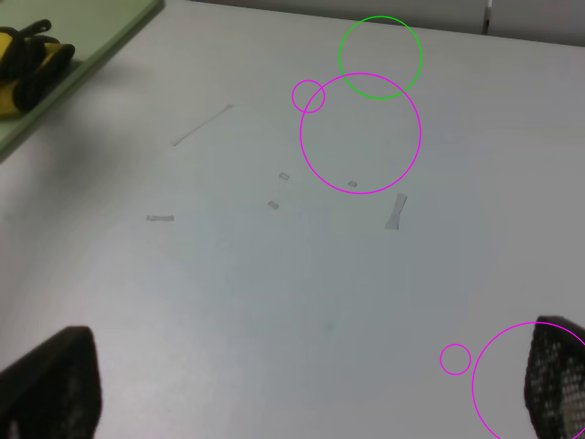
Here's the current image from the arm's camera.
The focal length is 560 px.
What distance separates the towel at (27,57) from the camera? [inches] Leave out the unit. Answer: 24.0
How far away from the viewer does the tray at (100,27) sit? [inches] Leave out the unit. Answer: 28.4
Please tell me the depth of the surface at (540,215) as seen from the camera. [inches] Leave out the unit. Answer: 17.8
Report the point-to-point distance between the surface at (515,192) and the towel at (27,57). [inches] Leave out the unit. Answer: 20.4
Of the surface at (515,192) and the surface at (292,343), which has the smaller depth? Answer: surface at (292,343)
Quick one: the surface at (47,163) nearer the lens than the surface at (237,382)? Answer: no
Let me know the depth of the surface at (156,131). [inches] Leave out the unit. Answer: 22.7
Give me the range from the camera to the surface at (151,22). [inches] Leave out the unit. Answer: 28.5
